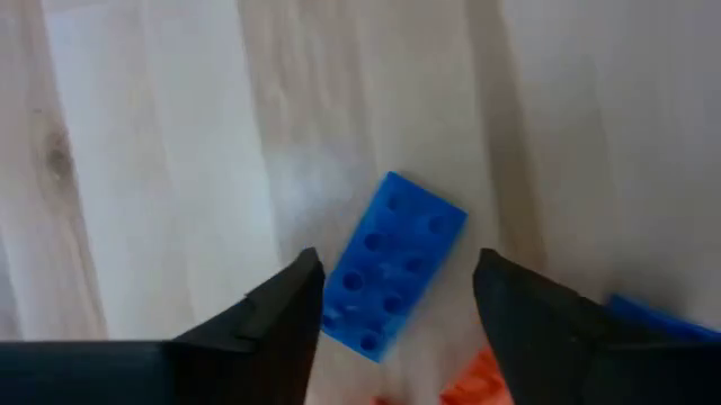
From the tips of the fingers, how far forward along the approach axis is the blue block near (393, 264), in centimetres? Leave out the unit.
1.3
